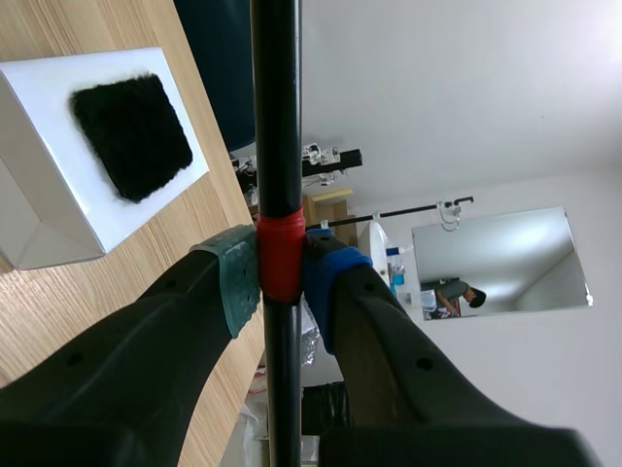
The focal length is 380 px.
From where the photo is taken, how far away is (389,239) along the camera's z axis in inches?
101.14

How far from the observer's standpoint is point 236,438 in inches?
72.76

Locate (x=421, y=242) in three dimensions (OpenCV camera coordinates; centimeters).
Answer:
(68.7, 7.6, 250.8)

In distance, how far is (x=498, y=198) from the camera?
242.7 cm

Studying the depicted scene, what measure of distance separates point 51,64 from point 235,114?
378 millimetres

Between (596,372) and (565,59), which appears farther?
(596,372)

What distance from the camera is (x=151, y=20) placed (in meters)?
0.44

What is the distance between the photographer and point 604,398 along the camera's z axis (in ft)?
6.45

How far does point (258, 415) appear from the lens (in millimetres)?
2096

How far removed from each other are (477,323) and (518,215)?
723 millimetres

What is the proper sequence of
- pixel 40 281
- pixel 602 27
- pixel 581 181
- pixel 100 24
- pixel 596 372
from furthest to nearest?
pixel 581 181, pixel 596 372, pixel 602 27, pixel 100 24, pixel 40 281

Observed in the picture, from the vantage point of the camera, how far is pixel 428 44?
143.7cm

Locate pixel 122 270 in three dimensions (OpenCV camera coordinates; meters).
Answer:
(-0.179, 0.037, 0.348)

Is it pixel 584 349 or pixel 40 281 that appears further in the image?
pixel 584 349

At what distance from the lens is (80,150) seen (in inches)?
8.89

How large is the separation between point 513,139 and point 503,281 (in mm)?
854

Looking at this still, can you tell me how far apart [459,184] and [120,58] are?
2.41 meters
